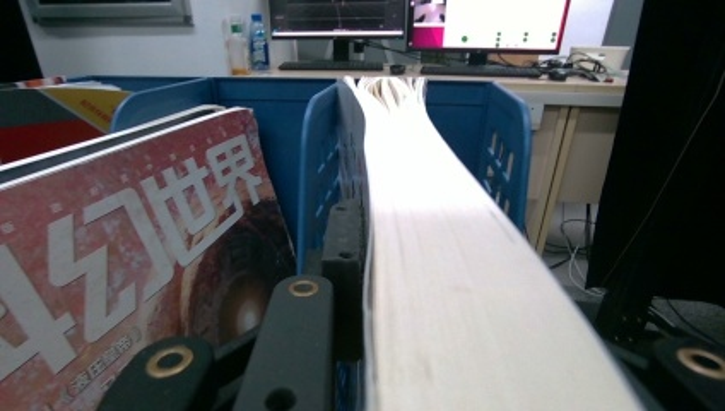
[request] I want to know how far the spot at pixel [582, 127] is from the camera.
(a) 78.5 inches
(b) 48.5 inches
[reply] b
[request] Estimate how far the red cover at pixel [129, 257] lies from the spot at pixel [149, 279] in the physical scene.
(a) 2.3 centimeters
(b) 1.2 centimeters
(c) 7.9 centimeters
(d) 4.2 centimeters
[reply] b
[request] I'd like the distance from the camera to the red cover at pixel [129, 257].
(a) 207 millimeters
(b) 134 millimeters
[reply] b
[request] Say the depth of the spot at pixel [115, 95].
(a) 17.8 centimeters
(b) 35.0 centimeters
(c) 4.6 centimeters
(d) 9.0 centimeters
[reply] a
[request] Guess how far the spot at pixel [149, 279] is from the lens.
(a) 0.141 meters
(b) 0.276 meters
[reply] a
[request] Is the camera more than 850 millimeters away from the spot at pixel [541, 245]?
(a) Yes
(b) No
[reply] a
